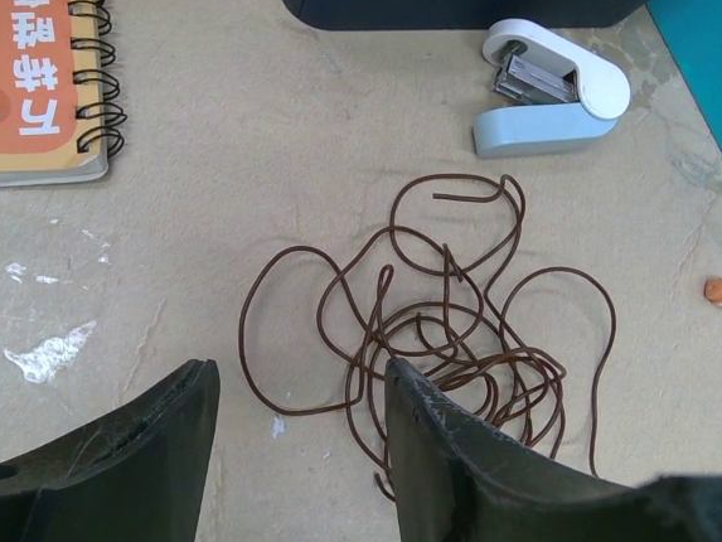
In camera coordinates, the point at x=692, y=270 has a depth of 27.8 centimeters.
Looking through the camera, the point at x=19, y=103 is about 18.0 centimeters away.
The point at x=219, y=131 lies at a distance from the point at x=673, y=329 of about 23.2 centimeters.
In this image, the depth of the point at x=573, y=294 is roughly 25.5 centimeters.
